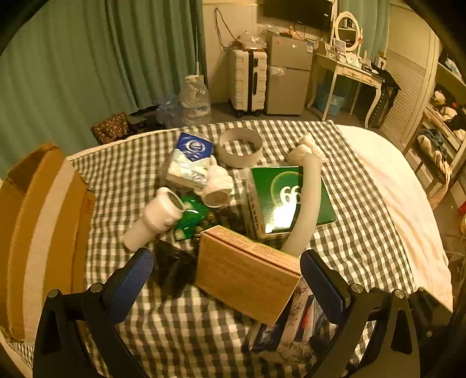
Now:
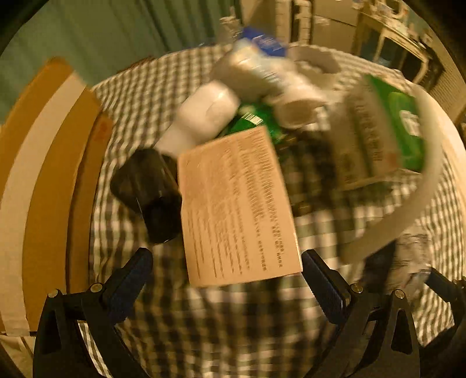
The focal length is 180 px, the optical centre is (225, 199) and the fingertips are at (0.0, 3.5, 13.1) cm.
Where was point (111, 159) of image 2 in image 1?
[96, 228]
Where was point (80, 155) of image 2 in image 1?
[76, 224]
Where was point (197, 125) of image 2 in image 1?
[155, 226]
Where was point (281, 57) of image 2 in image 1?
[206, 157]
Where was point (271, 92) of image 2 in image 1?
[198, 186]
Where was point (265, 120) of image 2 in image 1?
[195, 206]
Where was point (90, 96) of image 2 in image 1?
[79, 178]
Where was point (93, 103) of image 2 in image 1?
[81, 183]
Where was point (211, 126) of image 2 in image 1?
[164, 226]
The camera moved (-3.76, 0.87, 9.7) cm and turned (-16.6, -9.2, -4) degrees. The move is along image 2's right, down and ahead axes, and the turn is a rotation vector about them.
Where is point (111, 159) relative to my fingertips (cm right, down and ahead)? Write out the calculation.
In image 1: (96, 228)
Lens distortion: too large to triangulate
Estimated depth: about 19.7 cm
Right of the camera: about -15.0 cm
Down from the camera: about -5.2 cm
Offset = (right, down, depth) - fingertips = (-15.0, -5.2, 19.7) - (0.0, 3.5, 13.1) = (-15.0, -8.7, 6.6) cm
Between the fingers? no
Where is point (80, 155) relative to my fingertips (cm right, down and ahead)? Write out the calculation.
In image 1: (76, 224)
Lens distortion: too large to triangulate
Estimated depth: about 14.6 cm
Right of the camera: about -16.0 cm
Down from the camera: about -4.9 cm
Offset = (right, down, depth) - fingertips = (-16.0, -4.9, 14.6) - (0.0, 3.5, 13.1) = (-16.0, -8.4, 1.5) cm
Between the fingers? no
